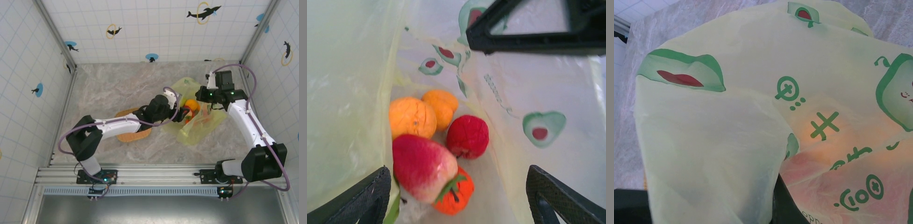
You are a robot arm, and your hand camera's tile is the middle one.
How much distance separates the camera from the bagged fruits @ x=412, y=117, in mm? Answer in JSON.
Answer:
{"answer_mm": 212}
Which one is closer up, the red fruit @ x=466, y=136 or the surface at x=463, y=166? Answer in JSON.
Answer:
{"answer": "red fruit @ x=466, y=136"}
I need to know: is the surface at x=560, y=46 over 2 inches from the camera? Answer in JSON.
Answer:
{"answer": true}
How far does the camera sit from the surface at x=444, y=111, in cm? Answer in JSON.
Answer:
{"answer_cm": 26.3}
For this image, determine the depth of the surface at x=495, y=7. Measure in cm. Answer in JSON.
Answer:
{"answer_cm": 11.7}
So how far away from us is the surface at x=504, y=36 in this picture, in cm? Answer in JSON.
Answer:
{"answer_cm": 11.6}
